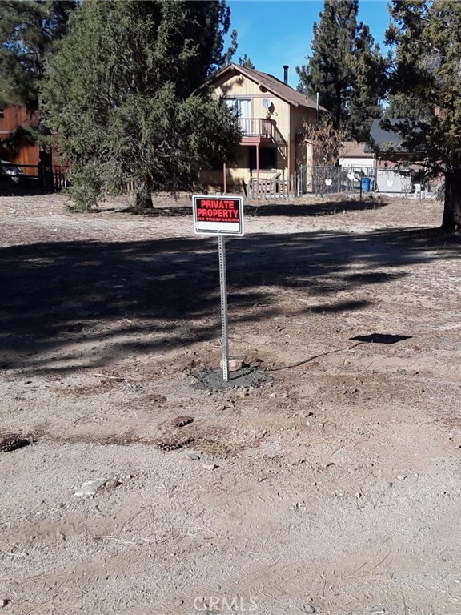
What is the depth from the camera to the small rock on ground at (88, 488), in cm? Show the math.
Opposite edges: (74, 492), (105, 485)
True span across the line of sight: about 21.7 cm
Span in pixels = sqrt((105 - 74)^2 + (492 - 485)^2) = 32 px
Focal length: about 700 px
Distance from the camera = focal length * true span / span in pixels = 700 * 21.7 / 32 = 474.7 cm
